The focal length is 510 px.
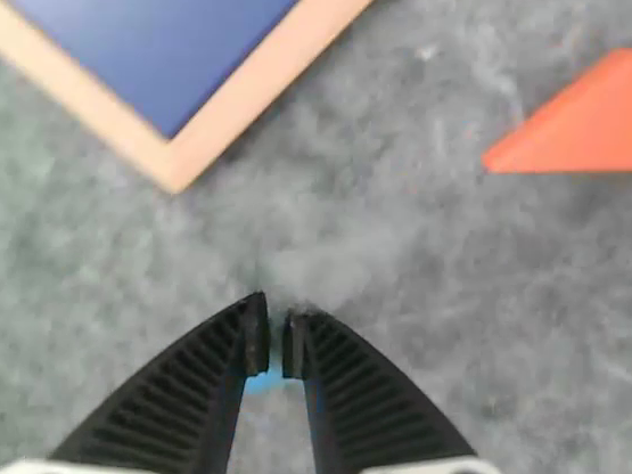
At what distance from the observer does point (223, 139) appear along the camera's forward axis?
11.4cm

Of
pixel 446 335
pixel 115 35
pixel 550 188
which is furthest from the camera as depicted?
pixel 446 335

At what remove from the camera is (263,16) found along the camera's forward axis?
0.10m

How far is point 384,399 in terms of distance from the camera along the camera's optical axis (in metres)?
0.10

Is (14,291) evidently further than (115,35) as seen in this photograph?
Yes

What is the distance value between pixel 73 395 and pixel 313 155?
0.11 metres

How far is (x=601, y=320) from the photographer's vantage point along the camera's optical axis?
14.7 centimetres

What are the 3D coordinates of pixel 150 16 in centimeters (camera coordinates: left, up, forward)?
(3.3, 4.4, 10.1)

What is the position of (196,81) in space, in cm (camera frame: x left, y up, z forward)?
(2.5, 3.3, 10.7)

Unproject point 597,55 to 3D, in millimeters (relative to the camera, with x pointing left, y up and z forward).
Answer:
(-61, 39, 112)

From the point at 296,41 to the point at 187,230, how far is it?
0.190ft

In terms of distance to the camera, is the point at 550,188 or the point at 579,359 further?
the point at 579,359

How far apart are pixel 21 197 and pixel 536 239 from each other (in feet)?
0.44

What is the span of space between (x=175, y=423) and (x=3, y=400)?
0.369 feet

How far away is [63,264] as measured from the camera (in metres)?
0.14

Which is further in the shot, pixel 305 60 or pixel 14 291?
pixel 14 291

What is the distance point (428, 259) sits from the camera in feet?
0.46

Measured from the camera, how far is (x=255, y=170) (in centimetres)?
12.7

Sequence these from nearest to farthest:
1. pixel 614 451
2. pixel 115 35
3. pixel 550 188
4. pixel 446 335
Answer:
pixel 115 35, pixel 550 188, pixel 446 335, pixel 614 451

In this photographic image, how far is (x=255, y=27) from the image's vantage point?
0.10 metres

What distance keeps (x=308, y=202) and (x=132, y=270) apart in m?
0.05

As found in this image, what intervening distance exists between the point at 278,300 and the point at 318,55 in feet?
0.22

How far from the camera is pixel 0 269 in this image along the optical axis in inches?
5.57
